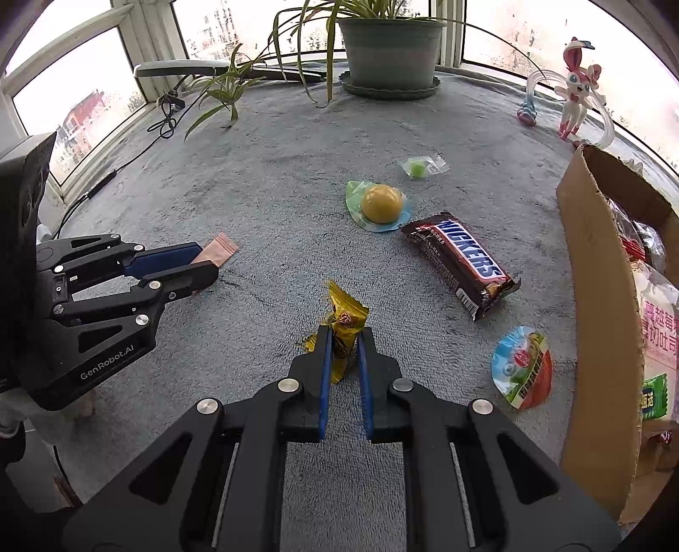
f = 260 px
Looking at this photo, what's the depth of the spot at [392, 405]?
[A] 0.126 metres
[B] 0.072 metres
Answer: B
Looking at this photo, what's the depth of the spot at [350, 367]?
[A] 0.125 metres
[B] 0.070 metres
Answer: A
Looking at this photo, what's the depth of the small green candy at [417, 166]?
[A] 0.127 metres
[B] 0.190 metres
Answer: B
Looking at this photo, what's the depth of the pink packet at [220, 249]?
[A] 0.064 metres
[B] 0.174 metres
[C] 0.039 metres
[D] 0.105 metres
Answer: B
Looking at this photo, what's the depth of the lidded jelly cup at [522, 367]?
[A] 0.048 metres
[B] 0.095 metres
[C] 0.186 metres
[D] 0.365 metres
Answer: B
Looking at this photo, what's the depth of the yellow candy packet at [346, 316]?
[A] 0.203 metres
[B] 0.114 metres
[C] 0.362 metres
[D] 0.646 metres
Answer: B
